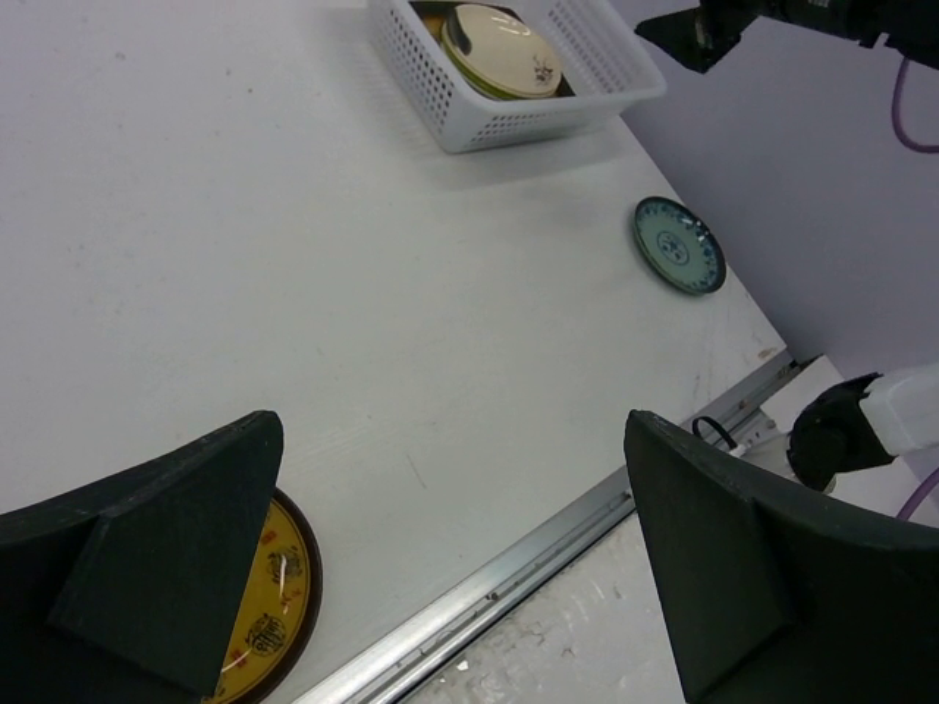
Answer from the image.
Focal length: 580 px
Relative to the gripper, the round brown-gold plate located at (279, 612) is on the left.
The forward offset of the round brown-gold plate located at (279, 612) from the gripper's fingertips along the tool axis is 21 mm.
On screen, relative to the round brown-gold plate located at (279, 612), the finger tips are higher.
